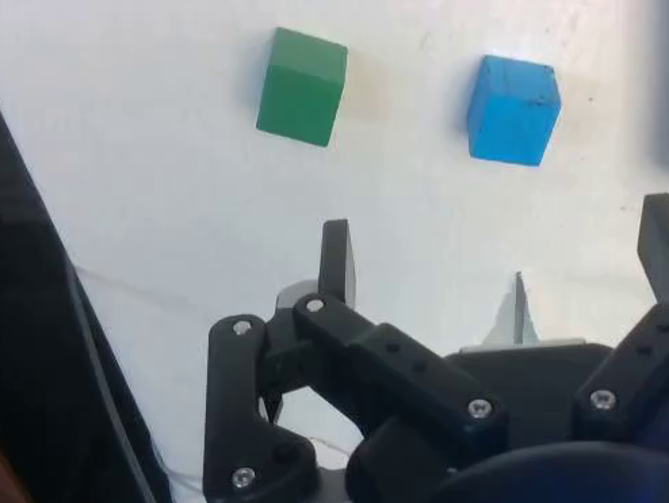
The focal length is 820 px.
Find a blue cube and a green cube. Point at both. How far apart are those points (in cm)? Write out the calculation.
Blue cube: at (513, 110), depth ≈ 53.5 cm
Green cube: at (301, 88), depth ≈ 52.8 cm
Offset in the image plane ≈ 13.7 cm
Depth offset = 53.5 − 52.8 = 0.7 cm
Straight-line distance = √(offset in the image plane² + depth offset²) = √(13.7² + 0.7²) = 13.7 cm
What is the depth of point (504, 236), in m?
0.675
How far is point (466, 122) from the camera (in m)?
0.597
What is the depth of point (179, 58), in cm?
56.9
